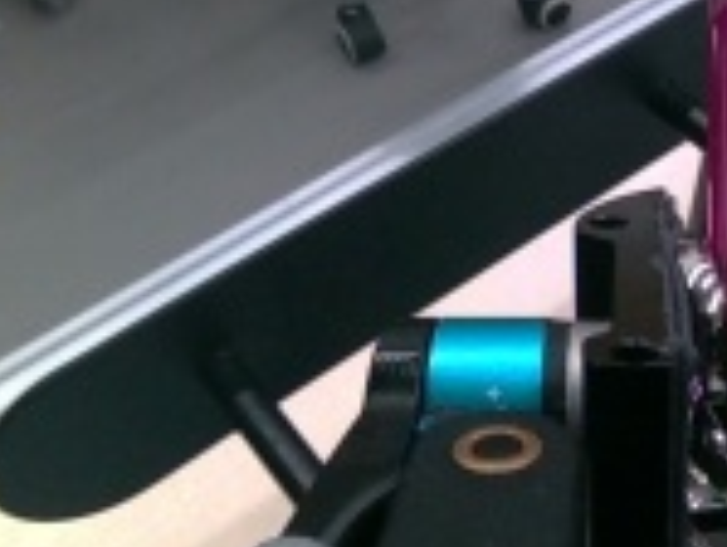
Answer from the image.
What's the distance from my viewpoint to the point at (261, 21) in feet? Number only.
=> 5
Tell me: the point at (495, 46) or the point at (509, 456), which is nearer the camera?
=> point at (509, 456)
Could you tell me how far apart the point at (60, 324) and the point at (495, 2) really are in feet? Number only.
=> 2
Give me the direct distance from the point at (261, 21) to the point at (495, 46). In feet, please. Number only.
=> 1
